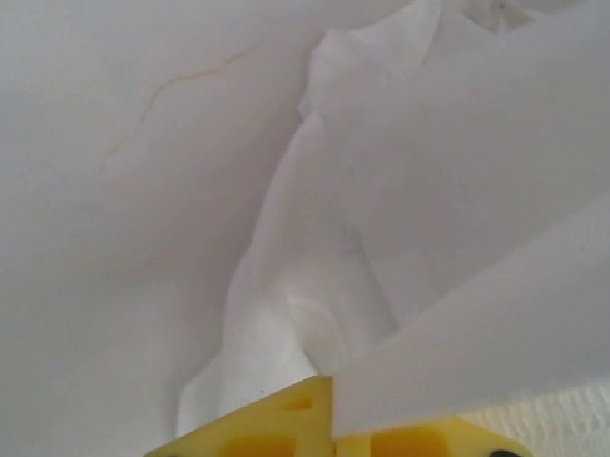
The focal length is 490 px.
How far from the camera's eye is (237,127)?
0.980 feet

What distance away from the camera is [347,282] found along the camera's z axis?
0.25 m

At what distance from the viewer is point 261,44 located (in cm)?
32.2

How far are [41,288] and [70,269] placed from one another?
0.65 inches

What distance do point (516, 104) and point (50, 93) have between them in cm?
28.3

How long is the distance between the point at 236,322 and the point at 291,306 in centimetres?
3.0

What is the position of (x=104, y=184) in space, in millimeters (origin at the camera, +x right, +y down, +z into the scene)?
(-114, -25, 285)

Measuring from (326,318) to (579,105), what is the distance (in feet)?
0.64

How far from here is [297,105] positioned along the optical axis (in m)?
0.30

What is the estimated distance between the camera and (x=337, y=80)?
11.59 inches

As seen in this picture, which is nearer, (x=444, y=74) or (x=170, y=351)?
(x=170, y=351)

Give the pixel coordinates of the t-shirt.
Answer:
(429,208)

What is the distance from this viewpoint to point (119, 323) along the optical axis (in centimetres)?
25.6

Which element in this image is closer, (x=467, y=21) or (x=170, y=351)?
(x=170, y=351)

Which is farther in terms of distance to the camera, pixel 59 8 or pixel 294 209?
pixel 59 8

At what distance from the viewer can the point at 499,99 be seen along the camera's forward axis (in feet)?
0.94

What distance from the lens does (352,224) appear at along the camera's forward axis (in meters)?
0.27

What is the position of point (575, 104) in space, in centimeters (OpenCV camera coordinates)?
(16.0, -7.3, 28.1)
